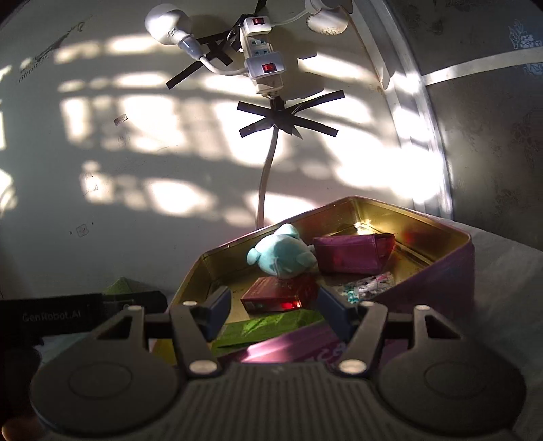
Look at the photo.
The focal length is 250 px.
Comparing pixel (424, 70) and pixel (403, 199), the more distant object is pixel (403, 199).
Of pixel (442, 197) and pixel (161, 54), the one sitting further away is pixel (442, 197).
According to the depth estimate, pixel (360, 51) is 44.3 cm from the camera.
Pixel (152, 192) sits 46.3 cm from the camera.
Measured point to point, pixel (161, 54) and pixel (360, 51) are 43.6 cm apart.
